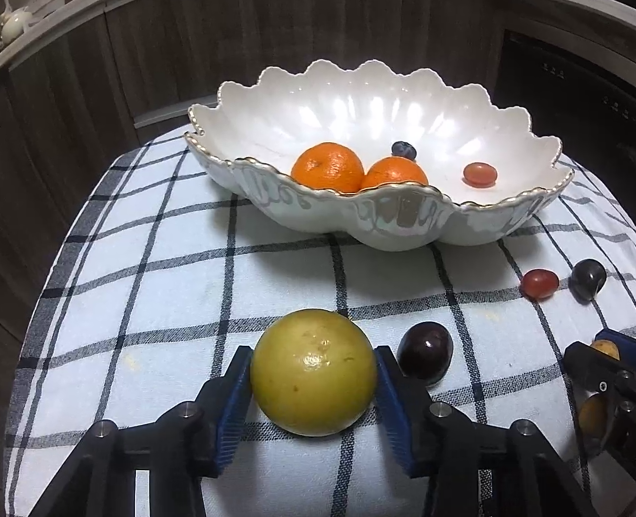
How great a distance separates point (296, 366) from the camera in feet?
0.28

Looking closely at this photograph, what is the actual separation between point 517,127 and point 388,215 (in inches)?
8.12

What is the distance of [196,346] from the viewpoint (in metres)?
0.13

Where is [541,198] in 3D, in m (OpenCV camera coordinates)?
(0.101, -0.029, 0.106)

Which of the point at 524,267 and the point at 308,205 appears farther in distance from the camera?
the point at 524,267

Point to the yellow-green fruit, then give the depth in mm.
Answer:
(313, 371), 85 mm

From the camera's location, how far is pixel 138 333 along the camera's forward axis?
0.448 feet

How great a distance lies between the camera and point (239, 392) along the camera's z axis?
8.2 centimetres

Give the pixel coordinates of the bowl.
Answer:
[414, 232]

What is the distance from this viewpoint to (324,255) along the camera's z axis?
0.17 metres

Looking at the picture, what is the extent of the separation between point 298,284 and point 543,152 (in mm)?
208

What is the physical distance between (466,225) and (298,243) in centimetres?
9.9

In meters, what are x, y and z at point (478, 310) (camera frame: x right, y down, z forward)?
(0.088, 0.027, 0.145)

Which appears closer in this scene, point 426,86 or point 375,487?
point 375,487

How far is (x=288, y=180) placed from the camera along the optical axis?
114mm

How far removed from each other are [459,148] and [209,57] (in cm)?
59.8

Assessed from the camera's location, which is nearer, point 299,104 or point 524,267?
point 524,267

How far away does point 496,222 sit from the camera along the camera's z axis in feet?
0.39

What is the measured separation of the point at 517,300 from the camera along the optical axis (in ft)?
0.49
